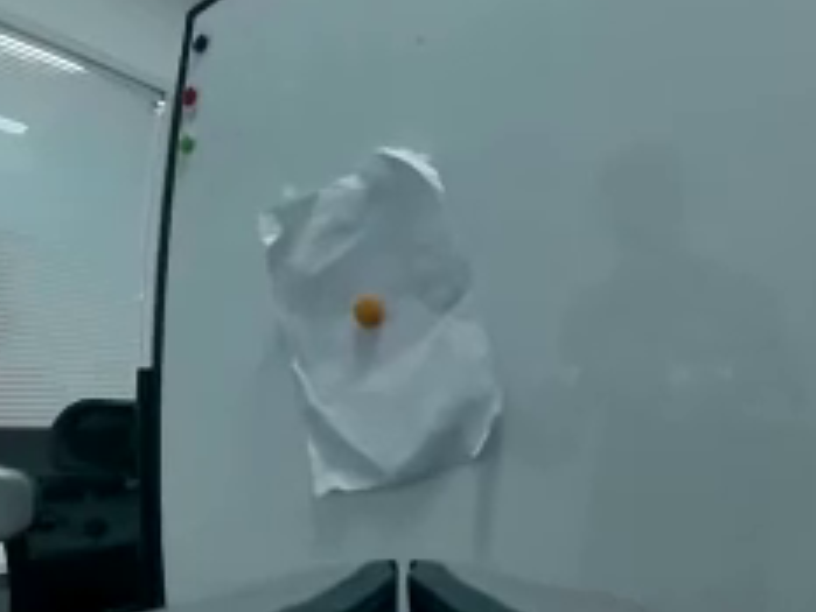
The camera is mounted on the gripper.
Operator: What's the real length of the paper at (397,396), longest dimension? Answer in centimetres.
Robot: 28.9cm
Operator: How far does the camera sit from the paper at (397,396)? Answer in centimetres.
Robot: 45.0cm
